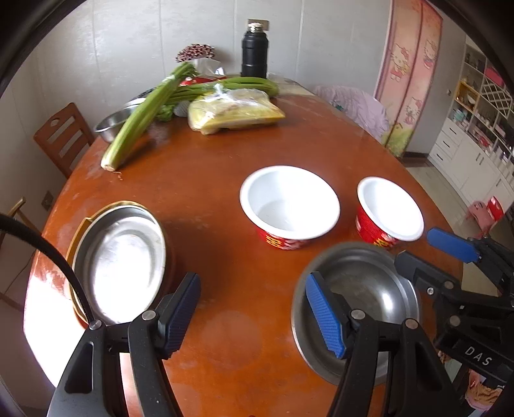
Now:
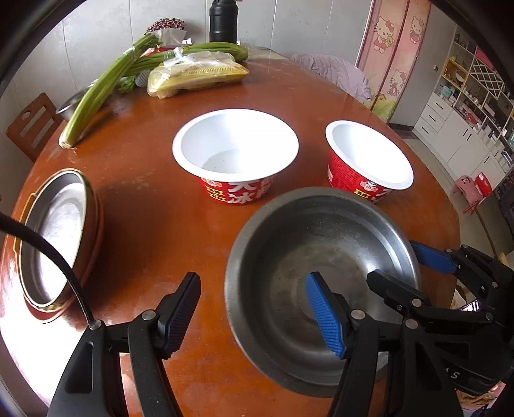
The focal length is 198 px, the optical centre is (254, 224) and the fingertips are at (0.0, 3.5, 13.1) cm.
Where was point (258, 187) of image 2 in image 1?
[308, 239]
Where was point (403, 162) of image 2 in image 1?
[416, 215]
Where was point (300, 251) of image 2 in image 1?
[335, 287]
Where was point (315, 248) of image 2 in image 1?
[346, 285]
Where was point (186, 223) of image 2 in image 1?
[248, 264]
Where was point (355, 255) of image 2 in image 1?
[374, 290]
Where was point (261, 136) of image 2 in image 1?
[306, 193]
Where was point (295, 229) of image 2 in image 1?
[334, 272]
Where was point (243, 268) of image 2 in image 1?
[304, 302]
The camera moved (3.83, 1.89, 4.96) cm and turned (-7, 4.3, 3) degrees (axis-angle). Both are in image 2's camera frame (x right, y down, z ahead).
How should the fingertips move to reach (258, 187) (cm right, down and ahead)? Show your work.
In image 1: (308, 239)
Lens distortion: small
Without the rotation = (308, 239) rotated by (7, -4.3, -3) degrees = (292, 212)
Disparity in x = 292 - 258 = 34 px
Pixels from centre = 292 - 254 = 38 px
Depth = (focal length * move right - pixels from centre * move ahead) / disparity = (198 * 3.83 - 38 * 4.96) / 34 = (758.34 - 188.48) / 34 = 569.86 / 34 = 16.8 cm
Right of the camera = (x - centre x) * depth / focal length = (258 - 254) * 16.8 / 198 = 0.3 cm
Down from the camera = (y - centre y) * depth / focal length = (187 - 224) * 16.8 / 198 = -3.1 cm
Offset = (right, down, depth) - fingertips = (0.3, -3.1, 16.8) - (0.0, 3.5, 13.1) = (0.3, -6.6, 3.7) cm
Is that point where the fingertips would close? no
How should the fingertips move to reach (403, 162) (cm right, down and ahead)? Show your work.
In image 1: (416, 215)
Lens distortion: too large to triangulate
Depth by eye ~ 17.1 cm
Right of the camera ~ 17.1 cm
Down from the camera ~ -7.1 cm
Offset = (right, down, depth) - fingertips = (17.1, -7.1, 17.1) - (0.0, 3.5, 13.1) = (17.1, -10.6, 4.0) cm
Is that point where the fingertips would close? no
